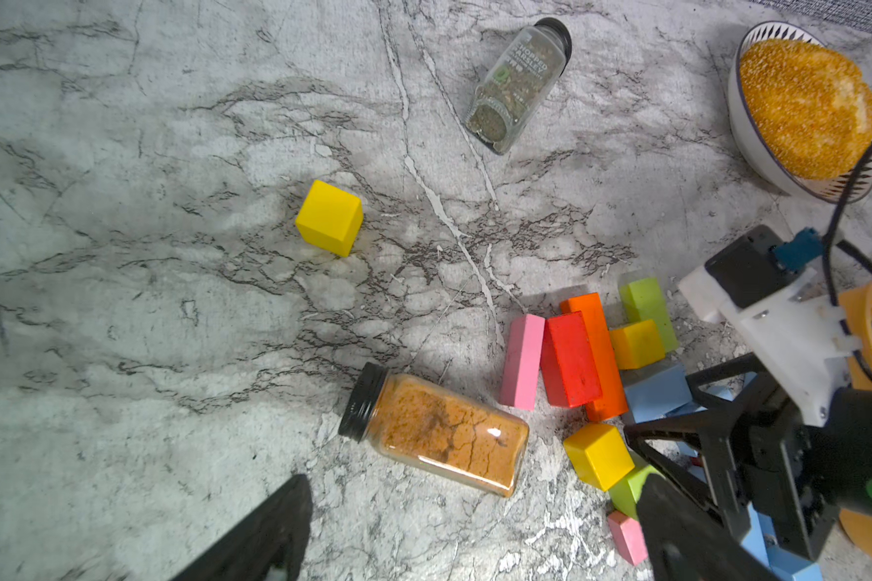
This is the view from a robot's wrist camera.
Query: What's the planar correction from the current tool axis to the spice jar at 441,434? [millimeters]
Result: Left: 15mm, down: 56mm.
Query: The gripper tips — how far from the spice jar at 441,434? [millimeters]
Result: 91mm.
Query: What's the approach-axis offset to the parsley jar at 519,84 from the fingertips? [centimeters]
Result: 22.3cm.
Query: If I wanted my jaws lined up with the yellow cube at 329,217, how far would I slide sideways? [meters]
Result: Left: 0.084m.
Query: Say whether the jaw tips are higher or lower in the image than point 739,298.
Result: Lower.
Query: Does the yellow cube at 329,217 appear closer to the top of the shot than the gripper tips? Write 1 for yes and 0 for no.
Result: 1.
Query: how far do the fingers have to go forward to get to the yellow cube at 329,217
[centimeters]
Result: 13.8cm.
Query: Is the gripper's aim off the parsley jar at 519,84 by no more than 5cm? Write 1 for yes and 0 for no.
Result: 0
